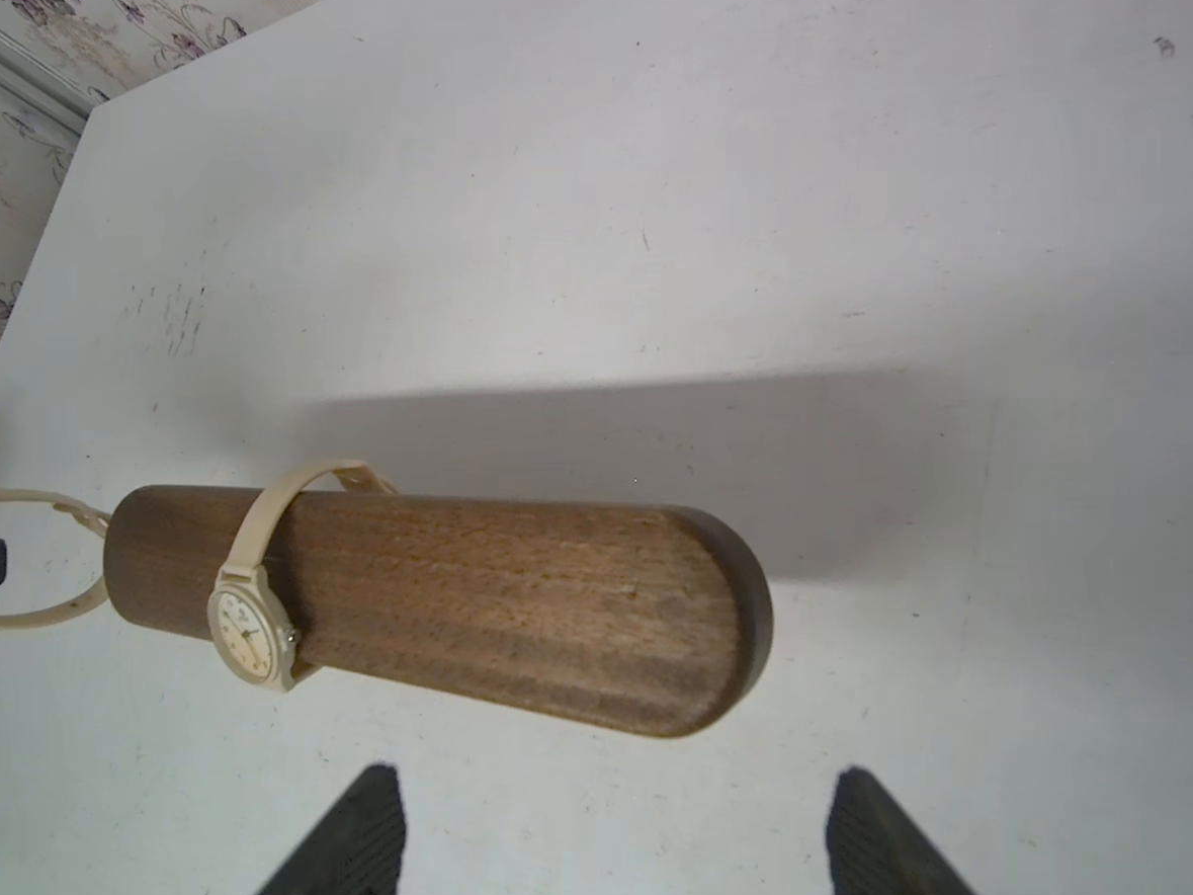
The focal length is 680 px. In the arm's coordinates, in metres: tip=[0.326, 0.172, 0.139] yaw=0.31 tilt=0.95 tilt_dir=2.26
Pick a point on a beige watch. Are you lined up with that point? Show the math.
Beige watch: at (255, 635)
Where the gripper would land if lowered vertically: (811, 764)
Error right in the picture ~ -0.146 m
Error up in the picture ~ 0.032 m
Picture right, in the arm's axes = (cos(yaw), sin(yaw)) = (cos(0.31), sin(0.31)) = (0.952, 0.305)
Picture up, in the arm's axes = (-sin(yaw), cos(yaw)) = (-0.305, 0.952)
Move = error right * picture right + error up * picture up = -0.146 * (0.952, 0.305) + 0.032 * (-0.305, 0.952) = (-0.149, -0.014) m
New position = tip + move = (0.326, 0.172) + (-0.149, -0.014) = (0.177, 0.158) m
Length of the move = sqrt((-0.149)**2 + (-0.014)**2) = 0.150 m
Lined up (within 0.02 m)? 0.150 >= 0.02, so no
